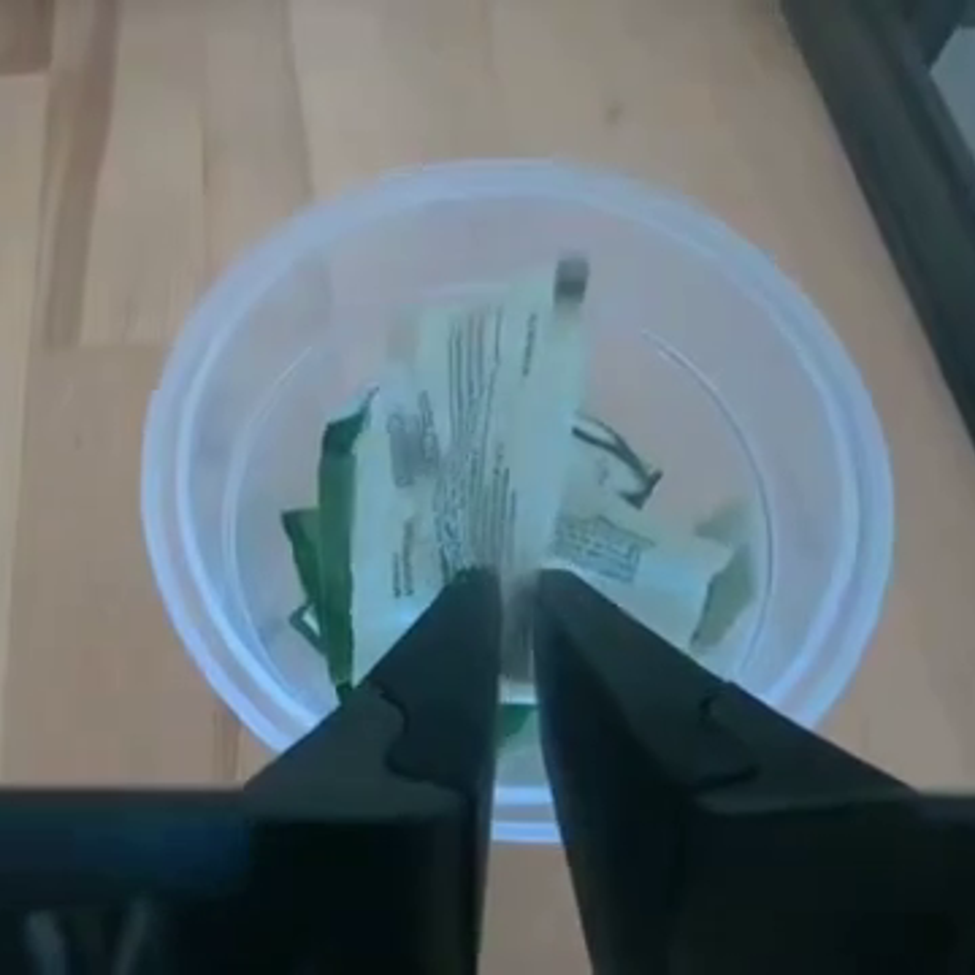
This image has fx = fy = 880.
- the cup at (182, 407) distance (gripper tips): 58 mm.
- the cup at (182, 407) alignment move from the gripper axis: 46 mm left; 21 mm up.
